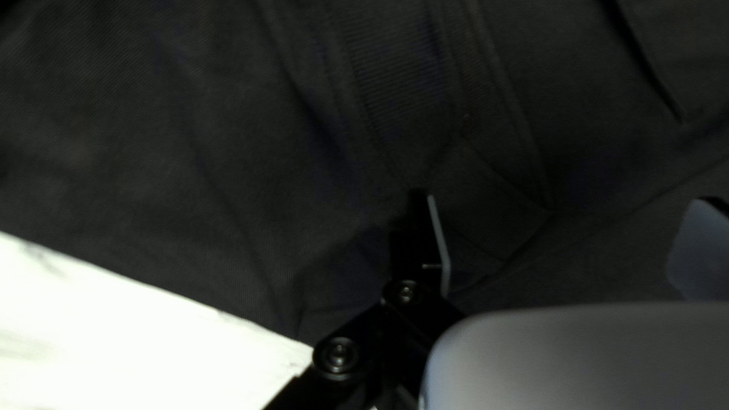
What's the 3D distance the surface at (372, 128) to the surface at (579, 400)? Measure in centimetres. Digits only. 10.4
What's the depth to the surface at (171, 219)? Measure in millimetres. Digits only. 173
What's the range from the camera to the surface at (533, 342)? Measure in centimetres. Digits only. 7.3
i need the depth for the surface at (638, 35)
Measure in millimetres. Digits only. 134
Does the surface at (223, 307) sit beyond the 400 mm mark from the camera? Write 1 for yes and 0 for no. 0
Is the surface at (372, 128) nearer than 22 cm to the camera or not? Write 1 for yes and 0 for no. 1
